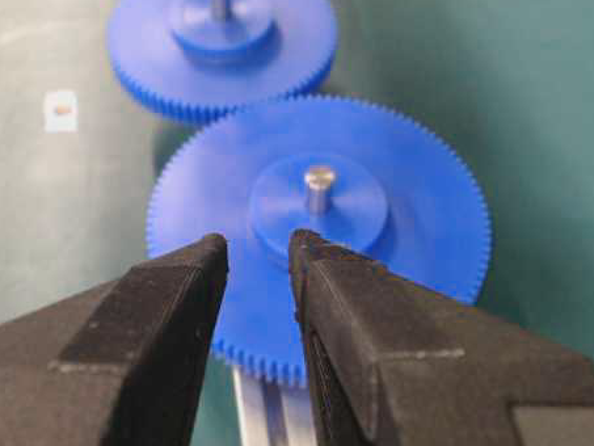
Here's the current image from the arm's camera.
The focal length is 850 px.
> Say the depth of the spot at pixel (287, 171). Report lengths in cm.
38.1cm
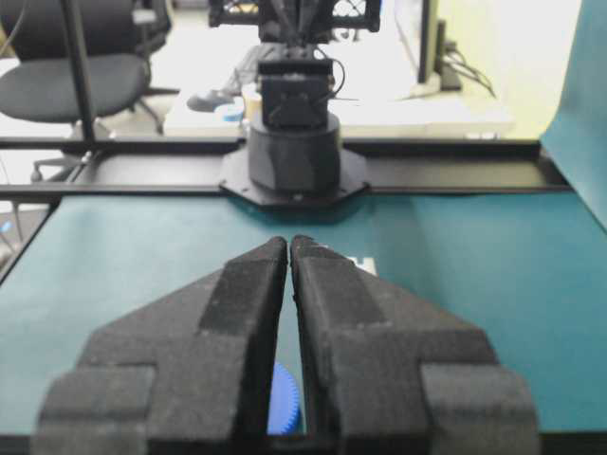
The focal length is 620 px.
> Say the depth of the spot at pixel (362, 377). Report lengths in cm.
6.2cm
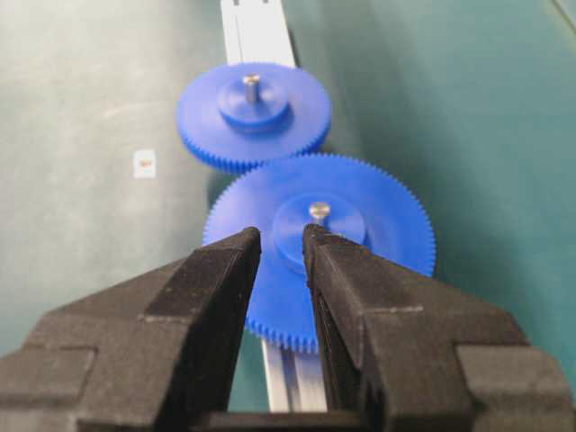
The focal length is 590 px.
> Say the depth of the spot at pixel (348, 66). Report lengths in cm.
57.0cm
